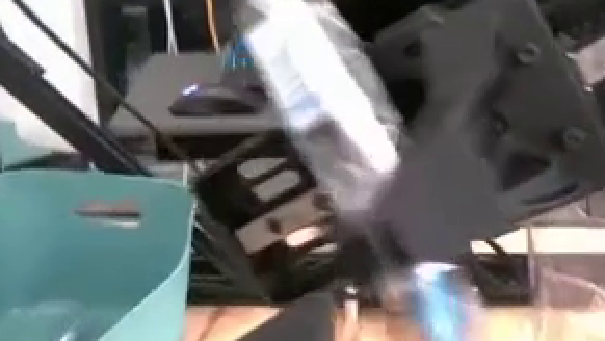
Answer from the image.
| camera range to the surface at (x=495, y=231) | 5.6 in. |
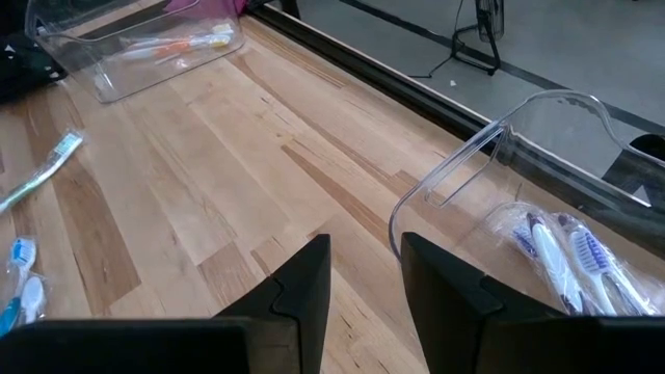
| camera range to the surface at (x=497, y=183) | 12.1 in. |
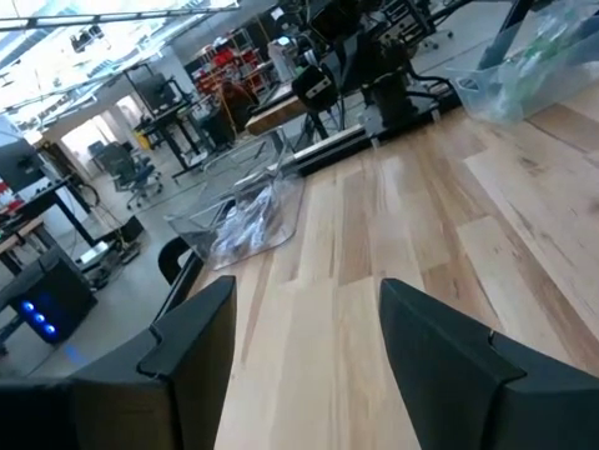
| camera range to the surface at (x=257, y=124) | 70.7 in. |
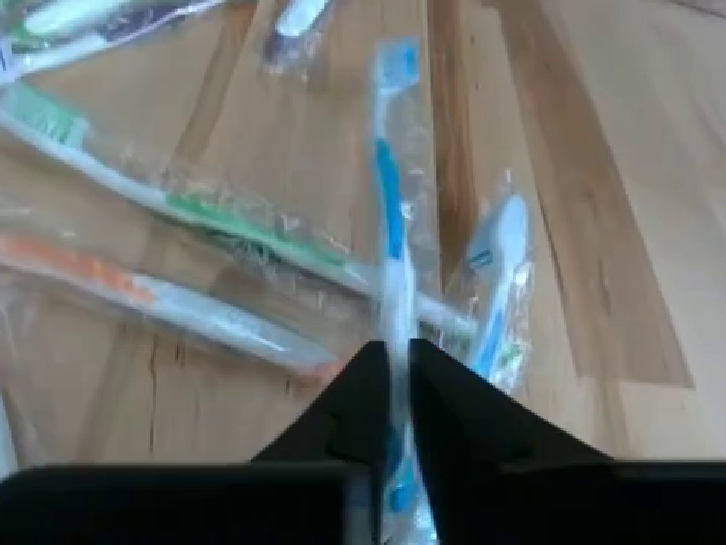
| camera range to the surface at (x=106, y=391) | 4.8 in. |
